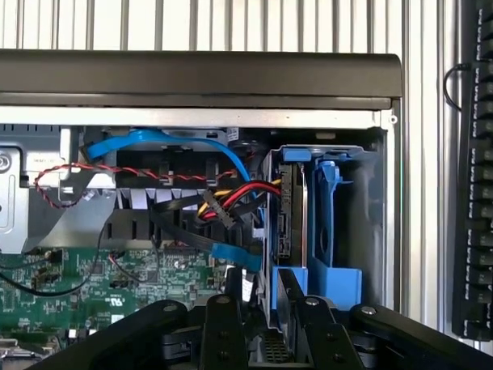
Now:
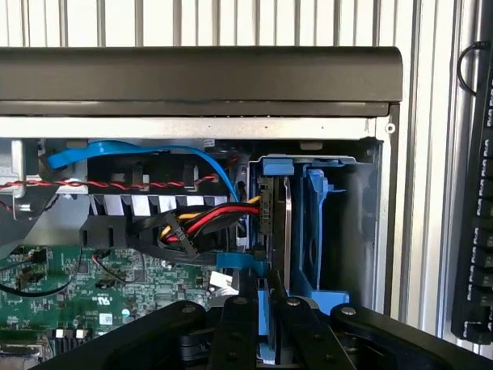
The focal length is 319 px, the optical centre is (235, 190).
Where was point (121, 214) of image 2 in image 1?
[145, 207]
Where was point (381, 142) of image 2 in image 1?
[386, 131]
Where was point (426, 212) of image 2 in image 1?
[422, 217]
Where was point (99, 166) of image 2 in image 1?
[127, 161]
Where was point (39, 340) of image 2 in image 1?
[49, 342]
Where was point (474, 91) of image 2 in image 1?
[459, 106]
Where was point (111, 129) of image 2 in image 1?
[153, 118]
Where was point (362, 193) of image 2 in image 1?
[368, 183]
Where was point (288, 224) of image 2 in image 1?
[305, 208]
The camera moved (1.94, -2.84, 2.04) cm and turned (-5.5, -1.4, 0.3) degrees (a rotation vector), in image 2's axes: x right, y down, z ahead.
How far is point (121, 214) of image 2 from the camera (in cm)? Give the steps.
In image 1: (145, 207)
Lens distortion: small
Without the rotation = (145, 207) rotated by (5.5, 1.4, -0.3) degrees = (153, 177)
Parallax in y = 177 - 214 = -37 px
Pixels from centre = 177 - 190 = -13 px
Depth = (focal length * move down - pixels from centre * move ahead) / parallax = (319 * (-2.84) - (-13) * 2.04) / (-37) = (-905.96 - (-26.52)) / (-37) = -879.44 / (-37) = 23.8 cm
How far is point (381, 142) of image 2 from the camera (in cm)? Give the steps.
In image 1: (386, 131)
Lens distortion: small
Without the rotation = (386, 131) rotated by (5.5, 1.4, -0.3) degrees = (399, 97)
Parallax in y = 97 - 142 = -45 px
Pixels from centre = 97 - 190 = -93 px
Depth = (focal length * move down - pixels from centre * move ahead) / parallax = (319 * (-2.84) - (-93) * 2.04) / (-45) = (-905.96 - (-189.72)) / (-45) = -716.24 / (-45) = 15.9 cm
